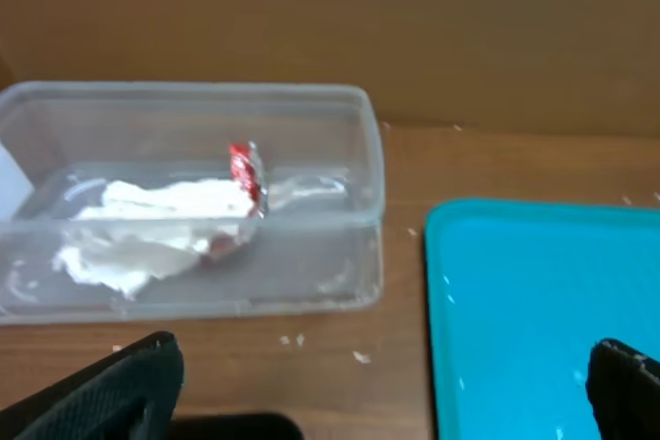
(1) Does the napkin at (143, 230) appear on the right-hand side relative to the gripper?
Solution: no
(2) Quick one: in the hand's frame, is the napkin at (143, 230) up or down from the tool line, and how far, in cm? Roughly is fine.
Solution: down: 7 cm
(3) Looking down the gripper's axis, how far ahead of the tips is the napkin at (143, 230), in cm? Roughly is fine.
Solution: 17 cm
